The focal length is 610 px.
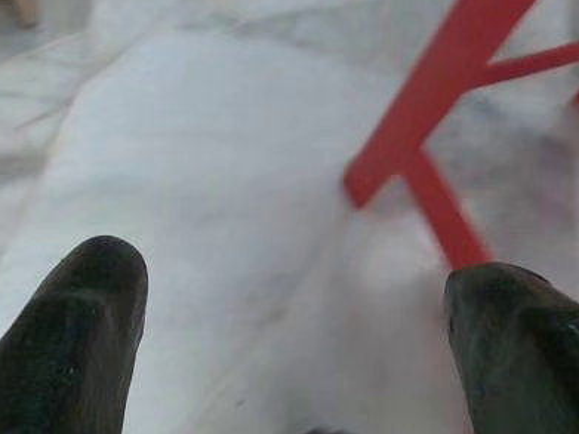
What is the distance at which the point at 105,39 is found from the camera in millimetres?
698

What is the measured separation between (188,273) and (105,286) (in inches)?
19.58

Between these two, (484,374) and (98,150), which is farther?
(98,150)

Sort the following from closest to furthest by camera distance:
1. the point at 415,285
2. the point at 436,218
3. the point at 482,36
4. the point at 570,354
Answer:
the point at 570,354 → the point at 482,36 → the point at 436,218 → the point at 415,285

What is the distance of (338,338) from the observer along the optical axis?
0.549m

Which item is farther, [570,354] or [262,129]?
[262,129]

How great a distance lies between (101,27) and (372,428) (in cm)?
53.7

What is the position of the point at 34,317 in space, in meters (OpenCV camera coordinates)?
(-0.030, 0.012, 0.067)

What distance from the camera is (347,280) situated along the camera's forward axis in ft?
1.895

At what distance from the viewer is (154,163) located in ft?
2.032

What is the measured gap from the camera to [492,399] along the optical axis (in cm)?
8.4

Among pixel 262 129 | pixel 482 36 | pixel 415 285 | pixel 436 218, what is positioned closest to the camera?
pixel 482 36

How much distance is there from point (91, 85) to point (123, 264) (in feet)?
2.062

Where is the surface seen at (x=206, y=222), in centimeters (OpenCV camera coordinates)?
(-8.4, 0.7, 59.3)

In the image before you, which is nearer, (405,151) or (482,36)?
(482,36)

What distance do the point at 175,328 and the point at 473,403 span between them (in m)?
0.471

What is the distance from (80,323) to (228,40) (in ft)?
2.248

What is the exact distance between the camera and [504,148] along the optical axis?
67.0 centimetres

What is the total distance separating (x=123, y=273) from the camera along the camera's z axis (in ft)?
0.278

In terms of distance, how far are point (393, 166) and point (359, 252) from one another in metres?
0.101

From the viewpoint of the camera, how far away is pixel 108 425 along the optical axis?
7.7 cm

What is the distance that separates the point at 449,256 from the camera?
48.0 centimetres

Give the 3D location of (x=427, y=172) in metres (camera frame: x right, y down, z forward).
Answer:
(0.109, -0.035, 0.493)
